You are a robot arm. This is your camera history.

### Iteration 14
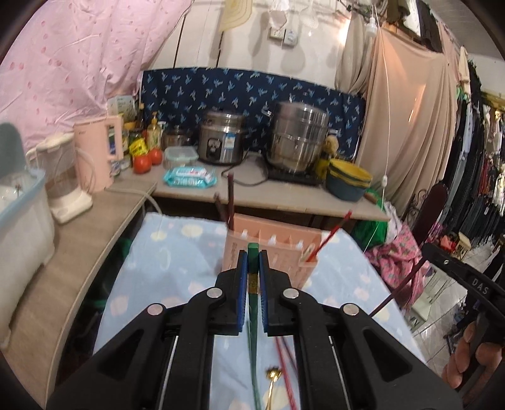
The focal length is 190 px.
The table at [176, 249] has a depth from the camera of 0.44 m.

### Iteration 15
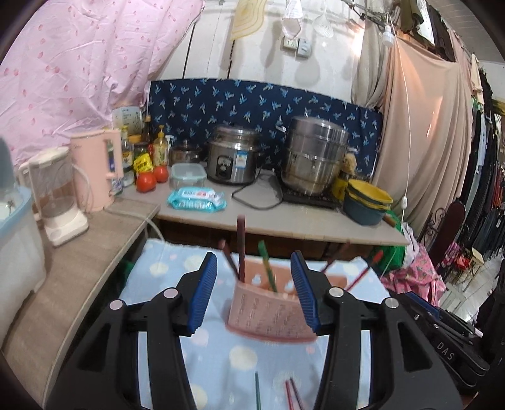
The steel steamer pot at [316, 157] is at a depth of 0.73 m.
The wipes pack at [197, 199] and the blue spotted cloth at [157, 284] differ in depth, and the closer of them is the blue spotted cloth.
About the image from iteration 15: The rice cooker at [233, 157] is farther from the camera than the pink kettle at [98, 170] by 0.37 m.
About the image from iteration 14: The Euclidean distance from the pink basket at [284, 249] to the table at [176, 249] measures 0.27 m.
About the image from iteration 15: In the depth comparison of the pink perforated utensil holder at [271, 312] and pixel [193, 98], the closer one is the pink perforated utensil holder at [271, 312].
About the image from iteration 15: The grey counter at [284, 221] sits 0.68 m from the camera.
